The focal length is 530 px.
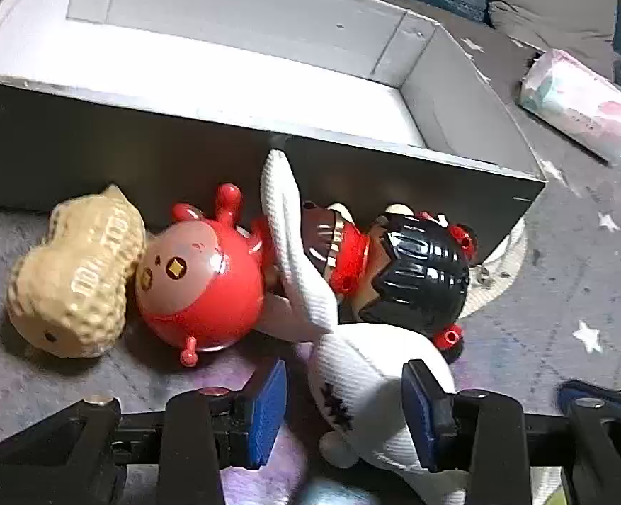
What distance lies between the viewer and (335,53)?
38.0cm

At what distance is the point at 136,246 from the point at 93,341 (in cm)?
4.3

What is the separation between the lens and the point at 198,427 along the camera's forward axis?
0.087 meters

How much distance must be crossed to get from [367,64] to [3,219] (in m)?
0.288

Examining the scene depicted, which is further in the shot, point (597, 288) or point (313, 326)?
point (597, 288)

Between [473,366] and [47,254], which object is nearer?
[47,254]

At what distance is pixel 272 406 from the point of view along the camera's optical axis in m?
0.117

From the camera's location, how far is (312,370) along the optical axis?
6.82 inches

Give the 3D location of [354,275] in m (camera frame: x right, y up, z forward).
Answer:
(0.017, -0.009, 0.210)

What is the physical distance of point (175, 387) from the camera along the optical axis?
19.2 cm

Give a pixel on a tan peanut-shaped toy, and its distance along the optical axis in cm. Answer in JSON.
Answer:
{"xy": [77, 273], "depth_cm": 16.3}

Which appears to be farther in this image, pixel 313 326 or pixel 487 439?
pixel 313 326

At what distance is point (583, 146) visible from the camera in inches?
18.84

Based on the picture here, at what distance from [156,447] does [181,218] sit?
124 millimetres

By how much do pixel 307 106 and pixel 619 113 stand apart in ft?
1.106

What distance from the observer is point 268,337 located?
0.220 meters

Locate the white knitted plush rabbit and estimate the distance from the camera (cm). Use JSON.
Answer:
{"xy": [371, 383], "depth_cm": 15.5}

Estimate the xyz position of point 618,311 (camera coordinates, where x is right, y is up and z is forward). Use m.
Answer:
(0.212, -0.042, 0.319)

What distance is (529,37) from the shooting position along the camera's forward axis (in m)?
1.766
